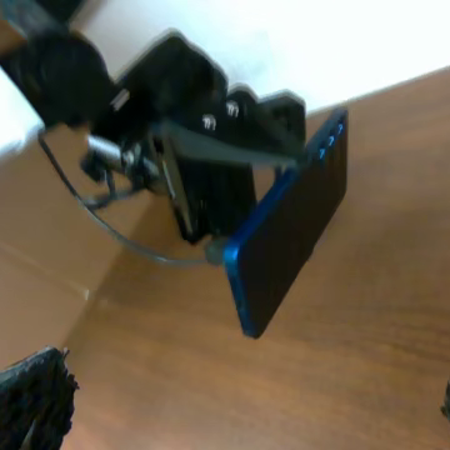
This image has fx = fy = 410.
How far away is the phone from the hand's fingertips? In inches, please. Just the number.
5.1
